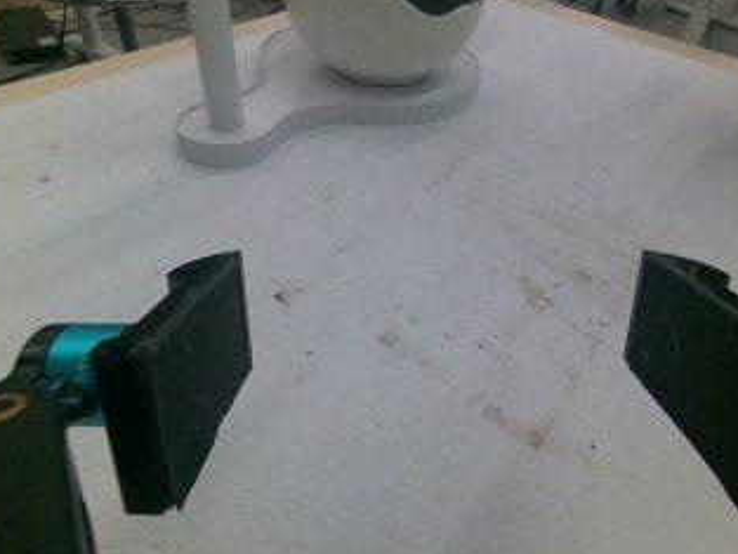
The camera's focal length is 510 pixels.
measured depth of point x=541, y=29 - 507mm
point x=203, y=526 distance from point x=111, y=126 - 258mm
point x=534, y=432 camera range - 184mm
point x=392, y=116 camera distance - 338mm
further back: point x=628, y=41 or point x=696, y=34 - point x=696, y=34
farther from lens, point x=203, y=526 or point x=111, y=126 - point x=111, y=126
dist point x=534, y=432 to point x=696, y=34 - 2736mm
